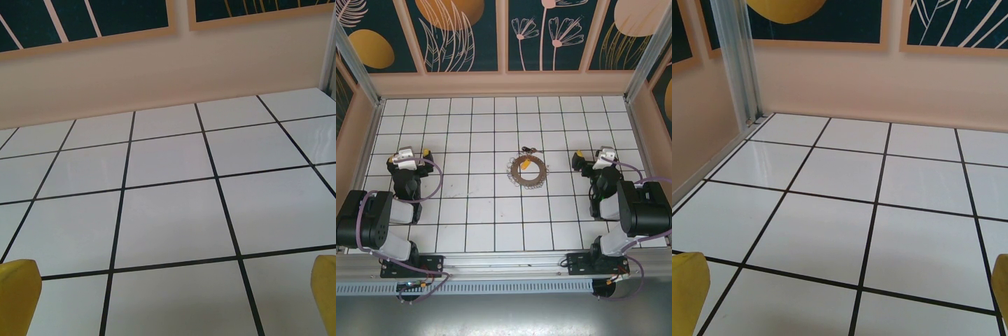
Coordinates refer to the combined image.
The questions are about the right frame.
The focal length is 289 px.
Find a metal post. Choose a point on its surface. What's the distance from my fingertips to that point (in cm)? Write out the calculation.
Where the fingertips would meet: pixel (850, 267), depth ≈ 9.4 cm
Metal post: pixel (740, 52), depth ≈ 48.2 cm
Ahead = object depth - fingertip depth = 48.2 - 9.4 = 38.8 cm
Right of the fingertips ≈ -18.0 cm
Down from the fingertips ≈ -22.0 cm
Distance = sqrt(ahead^2 + right^2 + down^2) = sqrt(38.8^2 + (-18.0)^2 + (-22.0)^2) = 48.1 cm
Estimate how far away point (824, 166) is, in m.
0.361
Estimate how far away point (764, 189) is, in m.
0.324
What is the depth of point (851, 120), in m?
0.475
